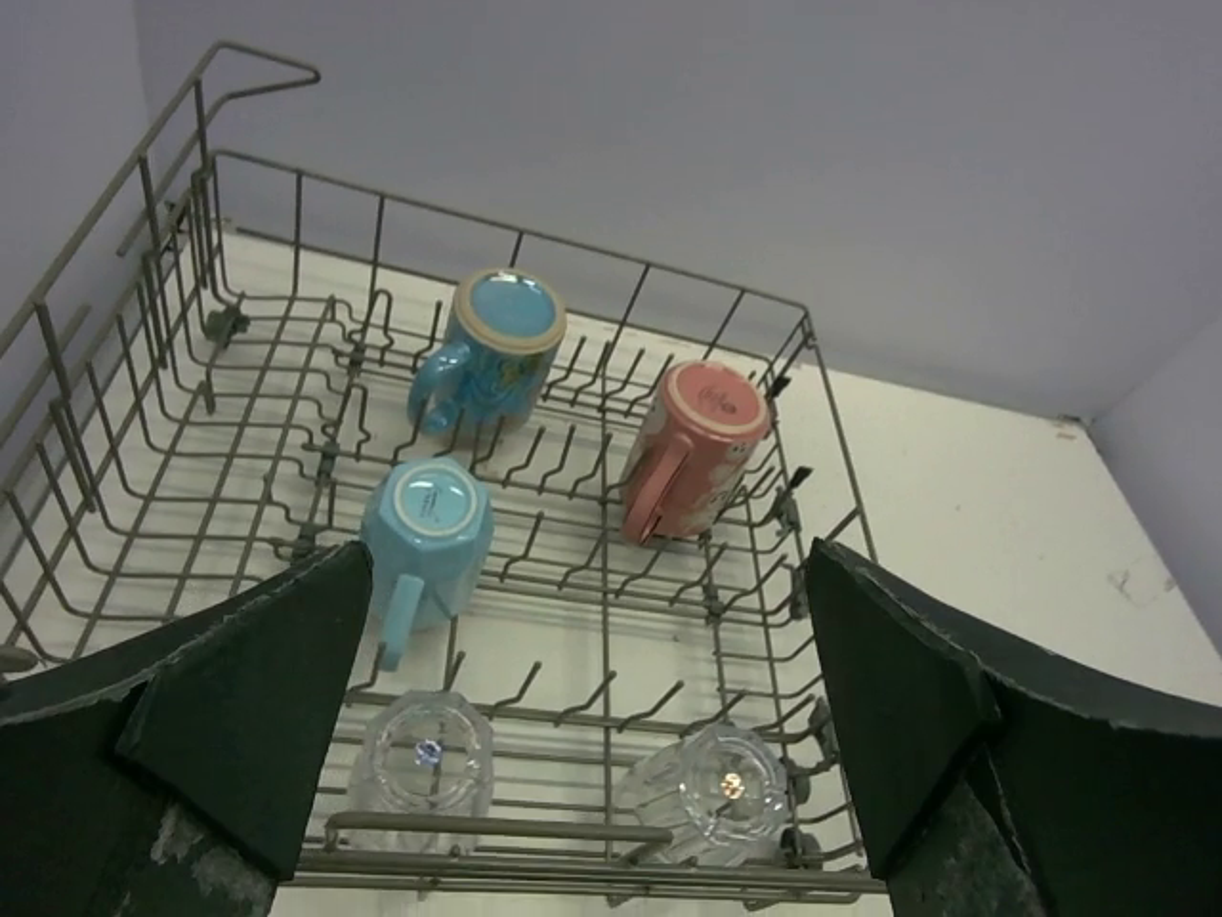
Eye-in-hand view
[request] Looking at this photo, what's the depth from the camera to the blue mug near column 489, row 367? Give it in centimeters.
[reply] It's roughly 53.6 cm from the lens.
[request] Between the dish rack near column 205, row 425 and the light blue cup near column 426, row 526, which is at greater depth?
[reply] The dish rack, I'd say.
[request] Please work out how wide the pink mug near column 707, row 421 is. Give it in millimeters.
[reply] I'd put it at 81 mm.
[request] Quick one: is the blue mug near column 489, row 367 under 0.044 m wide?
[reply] no
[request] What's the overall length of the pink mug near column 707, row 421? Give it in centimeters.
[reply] Probably 13.9 cm.
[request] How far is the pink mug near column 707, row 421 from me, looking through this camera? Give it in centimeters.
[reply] I'd say 52.1 cm.
